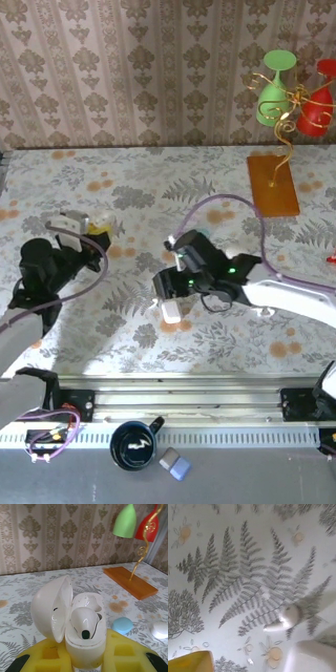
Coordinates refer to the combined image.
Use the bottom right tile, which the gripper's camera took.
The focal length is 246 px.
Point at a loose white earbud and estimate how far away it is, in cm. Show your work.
Location: (290, 616)
Edges: (273, 631), (298, 608)
Size in the image = √((298 − 273)² + (631 − 608)²) = 34 px
Physical size ≈ 2.9 cm
Distance = focal length × physical size ÷ size in the image = 246 × 2.9 ÷ 34 = 21.0 cm
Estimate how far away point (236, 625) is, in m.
0.22
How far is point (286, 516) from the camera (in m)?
0.22
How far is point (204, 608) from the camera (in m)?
0.24
